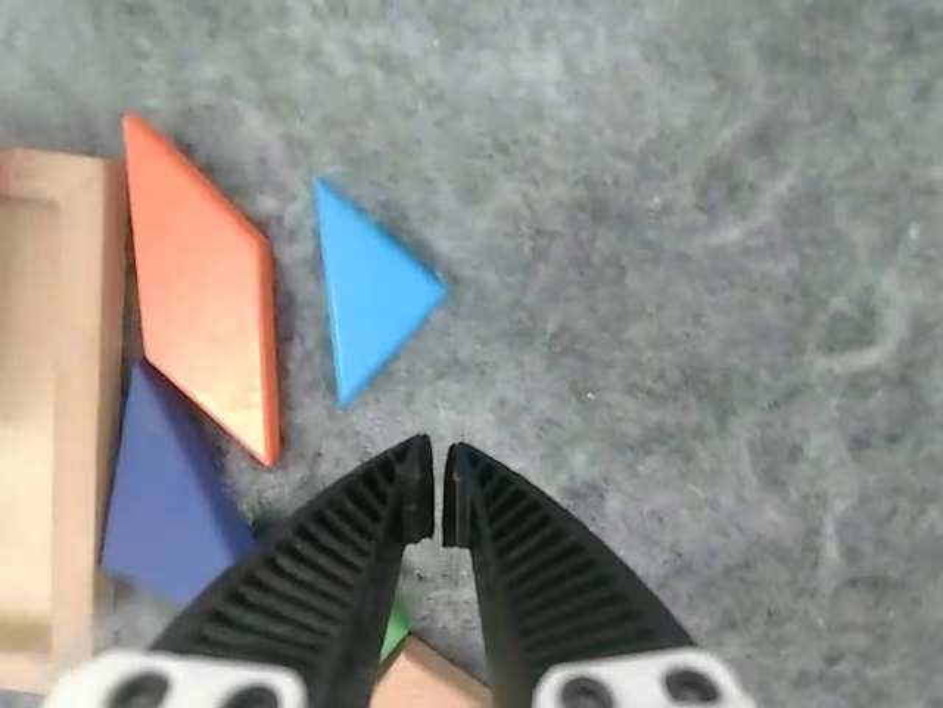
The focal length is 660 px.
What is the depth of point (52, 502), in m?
0.149
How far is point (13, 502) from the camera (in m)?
0.150
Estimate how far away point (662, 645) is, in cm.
8.0
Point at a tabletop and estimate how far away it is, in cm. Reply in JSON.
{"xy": [707, 221], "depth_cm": 13.9}
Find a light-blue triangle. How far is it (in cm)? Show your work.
Position in the image: (370, 288)
Edges: (325, 292), (438, 278)
Span in the image = √((438 - 325)² + (292 - 278)²) = 114 px
Physical span ≈ 2.3 cm
Depth = focal length · physical span / span in the image = 660 · 2.3 / 114 = 13.3 cm
